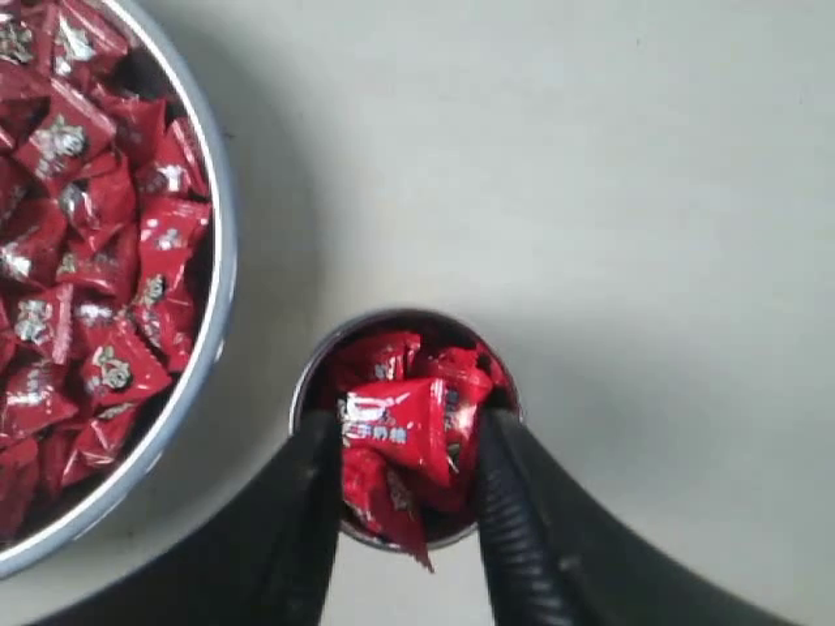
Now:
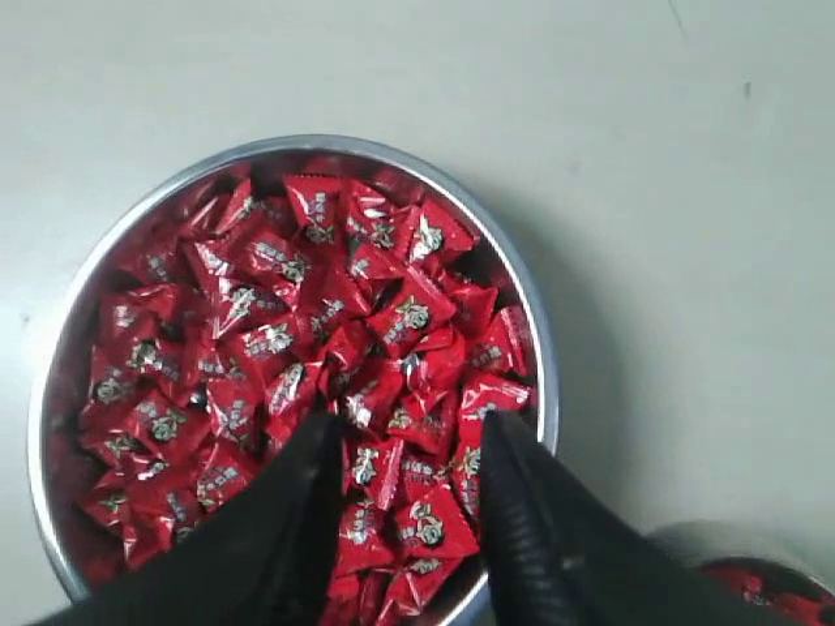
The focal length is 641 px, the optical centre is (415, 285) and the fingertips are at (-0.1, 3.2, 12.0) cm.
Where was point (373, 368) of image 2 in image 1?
[30, 211]
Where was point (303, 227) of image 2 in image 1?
out of view
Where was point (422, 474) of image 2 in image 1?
[100, 317]
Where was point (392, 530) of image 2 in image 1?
[78, 385]
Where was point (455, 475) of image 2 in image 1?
[137, 310]
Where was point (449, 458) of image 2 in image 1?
[132, 296]
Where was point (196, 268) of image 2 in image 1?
out of view
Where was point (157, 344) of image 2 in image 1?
out of view
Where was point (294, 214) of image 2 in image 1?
out of view
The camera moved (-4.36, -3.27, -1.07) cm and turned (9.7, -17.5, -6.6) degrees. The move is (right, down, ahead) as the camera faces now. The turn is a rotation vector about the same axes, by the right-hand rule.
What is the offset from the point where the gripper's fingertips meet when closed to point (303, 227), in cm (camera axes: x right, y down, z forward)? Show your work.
Same point in image 1: out of view, so can't triangulate
Estimated depth ≈ 30.2 cm
Right of the camera = (x - centre x) · depth / focal length = (303 - 415) · 30.2 / 641 = -5.3 cm
Down from the camera = (y - centre y) · depth / focal length = (227 - 285) · 30.2 / 641 = -2.7 cm
From the fingertips = (right, down, depth) - fingertips = (-5.3, -2.7, 30.2) - (-0.1, 3.2, 12.0) = (-5.2, -5.9, 18.2) cm
If I closed now, would that point be between the fingertips? no
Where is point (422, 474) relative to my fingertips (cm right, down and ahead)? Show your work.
Same point in image 1: (100, 317)
Lens distortion: small
With the camera's turn undone = (100, 317) rotated by (-9.7, 17.5, 6.6) degrees = (306, 397)
Disparity in x = 306 - 422 = -116 px
Pixels from centre = 306 - 415 = -109 px
Depth = (focal length · move right - pixels from centre · move ahead) / disparity = (641 · (-4.36) - (-109) · (-1.07)) / (-116) = (-2794.76 - 116.63) / (-116) = -2911.39 / (-116) = 25.1 cm
Right of the camera = (x - centre x) · depth / focal length = (422 - 415) · 25.1 / 641 = 0.3 cm
Down from the camera = (y - centre y) · depth / focal length = (474 - 285) · 25.1 / 641 = 7.4 cm
From the fingertips = (right, down, depth) - fingertips = (0.3, 7.4, 25.1) - (-0.1, 3.2, 12.0) = (0.4, 4.2, 13.1) cm
If I closed now, would that point be between the fingertips? no
